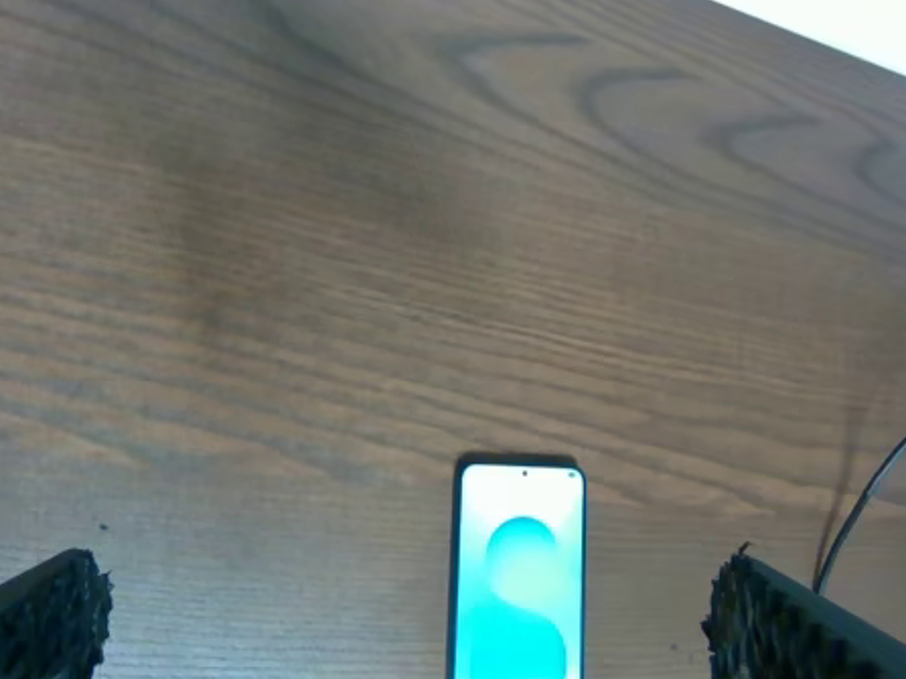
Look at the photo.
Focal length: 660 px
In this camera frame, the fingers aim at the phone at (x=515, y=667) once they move down.
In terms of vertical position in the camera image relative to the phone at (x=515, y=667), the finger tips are further up.
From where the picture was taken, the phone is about 337 millimeters away.
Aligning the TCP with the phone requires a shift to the right.
